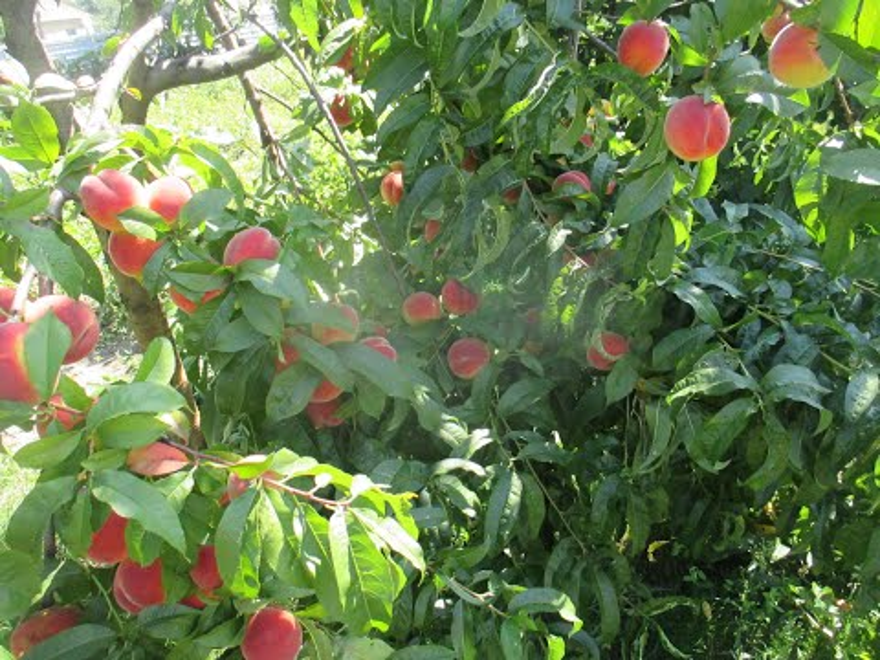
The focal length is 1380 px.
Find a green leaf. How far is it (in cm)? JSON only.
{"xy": [140, 505], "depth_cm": 118.4}
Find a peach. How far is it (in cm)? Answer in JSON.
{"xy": [72, 319], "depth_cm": 135.9}
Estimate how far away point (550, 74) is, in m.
1.600
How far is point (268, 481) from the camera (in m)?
1.261
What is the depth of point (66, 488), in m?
1.211
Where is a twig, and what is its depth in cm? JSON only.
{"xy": [343, 149], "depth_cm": 184.8}
